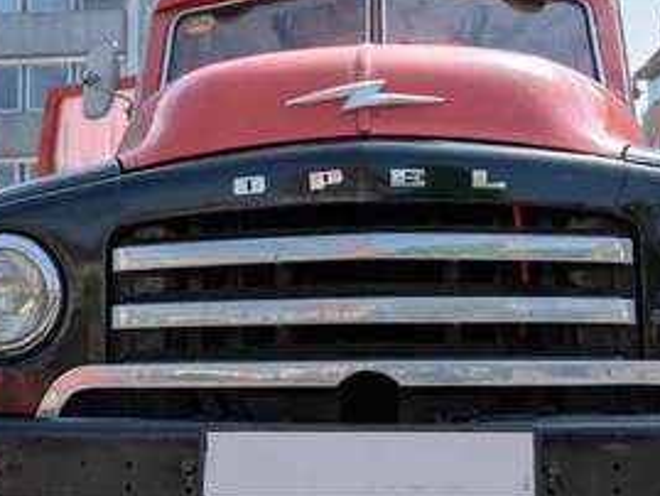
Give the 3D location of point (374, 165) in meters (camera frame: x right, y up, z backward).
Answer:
(0.10, 0.18, -2.48)

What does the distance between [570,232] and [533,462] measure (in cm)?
55

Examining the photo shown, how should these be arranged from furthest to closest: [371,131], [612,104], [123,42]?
[123,42]
[612,104]
[371,131]

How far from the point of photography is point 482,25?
3.99 m

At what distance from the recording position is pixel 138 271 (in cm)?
255

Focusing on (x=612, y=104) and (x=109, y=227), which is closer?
(x=109, y=227)

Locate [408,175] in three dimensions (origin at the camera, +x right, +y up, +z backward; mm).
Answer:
(173, 162, -2472)

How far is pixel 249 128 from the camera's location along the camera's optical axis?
2808mm

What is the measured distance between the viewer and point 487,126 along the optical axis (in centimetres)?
274

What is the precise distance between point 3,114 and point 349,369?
95.4 ft

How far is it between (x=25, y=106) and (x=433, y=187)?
2894 centimetres

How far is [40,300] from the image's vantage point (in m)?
2.51

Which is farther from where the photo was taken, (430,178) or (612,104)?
(612,104)

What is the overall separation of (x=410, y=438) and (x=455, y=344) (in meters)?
0.32

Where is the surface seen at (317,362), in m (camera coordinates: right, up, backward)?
(-0.03, -0.25, -2.41)

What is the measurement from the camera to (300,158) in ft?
8.25

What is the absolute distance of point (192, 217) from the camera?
8.40ft

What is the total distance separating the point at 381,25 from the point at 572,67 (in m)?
0.68

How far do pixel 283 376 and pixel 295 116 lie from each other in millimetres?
708

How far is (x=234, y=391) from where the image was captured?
255 centimetres

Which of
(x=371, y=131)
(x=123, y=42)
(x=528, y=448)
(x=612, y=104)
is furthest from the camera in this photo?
(x=123, y=42)

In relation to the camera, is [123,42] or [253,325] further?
[123,42]

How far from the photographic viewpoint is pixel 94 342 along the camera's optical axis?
2.50 meters
